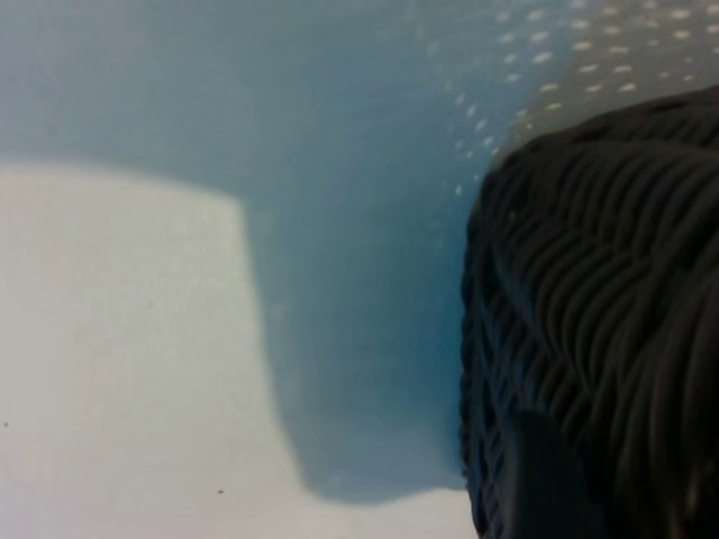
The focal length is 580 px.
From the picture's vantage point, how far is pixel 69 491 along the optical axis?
0.437ft

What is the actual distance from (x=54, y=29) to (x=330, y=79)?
0.146ft

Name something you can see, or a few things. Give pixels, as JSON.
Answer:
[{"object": "dark weave", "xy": [595, 337]}]

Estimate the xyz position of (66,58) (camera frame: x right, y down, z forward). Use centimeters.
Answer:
(-4.4, -2.9, 8.7)

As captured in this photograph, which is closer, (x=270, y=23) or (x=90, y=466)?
(x=270, y=23)

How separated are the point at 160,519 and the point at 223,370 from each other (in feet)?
0.166

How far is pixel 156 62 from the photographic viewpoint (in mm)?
92

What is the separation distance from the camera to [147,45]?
0.296ft

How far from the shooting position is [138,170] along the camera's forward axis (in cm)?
10.1

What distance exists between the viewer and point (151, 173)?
0.334ft

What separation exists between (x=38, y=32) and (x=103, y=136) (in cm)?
1.8

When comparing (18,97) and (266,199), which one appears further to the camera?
(266,199)

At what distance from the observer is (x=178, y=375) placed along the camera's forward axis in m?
0.129

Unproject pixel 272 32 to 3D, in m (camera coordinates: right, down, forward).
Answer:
(-0.015, -0.037, 0.097)

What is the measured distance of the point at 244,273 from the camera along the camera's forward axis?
12.2 cm

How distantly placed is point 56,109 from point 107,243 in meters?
0.025

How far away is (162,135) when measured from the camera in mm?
99
